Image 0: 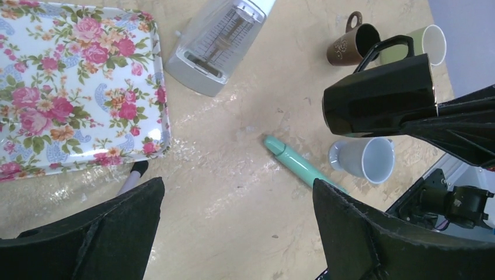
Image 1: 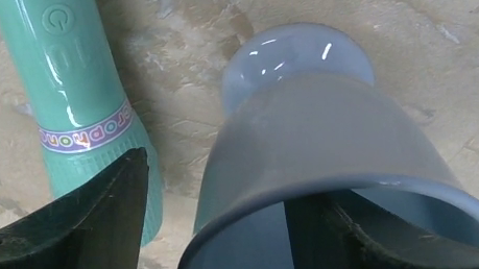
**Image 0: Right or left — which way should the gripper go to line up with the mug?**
right

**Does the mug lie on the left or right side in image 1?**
right

